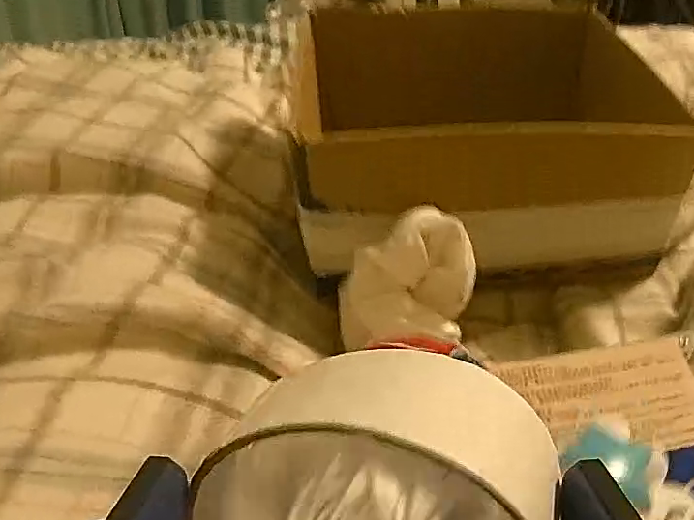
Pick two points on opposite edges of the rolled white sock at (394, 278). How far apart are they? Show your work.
True size ≈ 6.6 cm
Edge pixels: (344, 277), (476, 280)
Apparent size = √((476 - 344)² + (280 - 277)²) = 132 px
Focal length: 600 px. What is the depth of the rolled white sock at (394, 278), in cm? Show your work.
Depth = focal length · true size / apparent size = 600 · 6.6 / 132 = 30.0 cm
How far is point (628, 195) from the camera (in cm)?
29.1
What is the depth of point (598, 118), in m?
0.400
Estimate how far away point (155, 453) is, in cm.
17.9
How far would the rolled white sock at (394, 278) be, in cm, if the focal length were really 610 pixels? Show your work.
Depth = focal length · true size / apparent size = 610 · 6.6 / 132 = 30.5 cm
